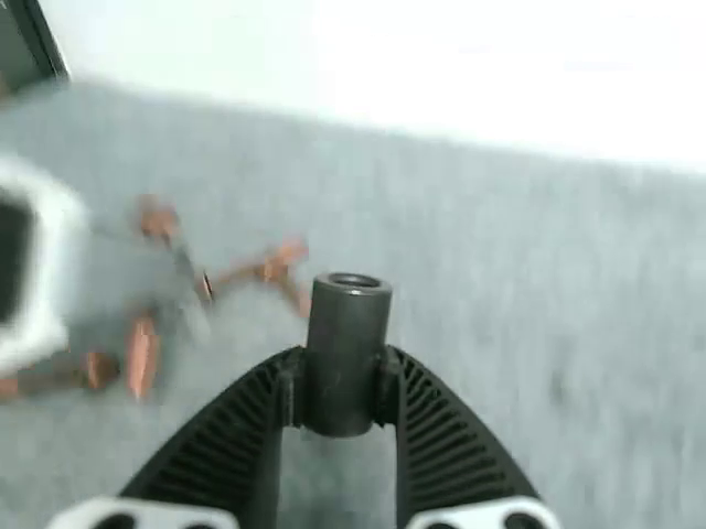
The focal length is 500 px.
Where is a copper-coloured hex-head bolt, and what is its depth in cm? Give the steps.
Position in the image: (143, 341)
Edge pixels: (127, 356), (159, 358)
Apparent size = sqrt((159 - 127)**2 + (358 - 356)**2) = 32 px
Actual size ~ 1.7 cm
Depth = focal length * actual size / apparent size = 500 * 1.7 / 32 = 26.6 cm
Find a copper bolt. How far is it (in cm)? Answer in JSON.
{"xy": [99, 369], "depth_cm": 24.0}
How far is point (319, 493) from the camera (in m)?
0.188
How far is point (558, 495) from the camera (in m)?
0.181
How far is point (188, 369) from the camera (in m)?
0.237
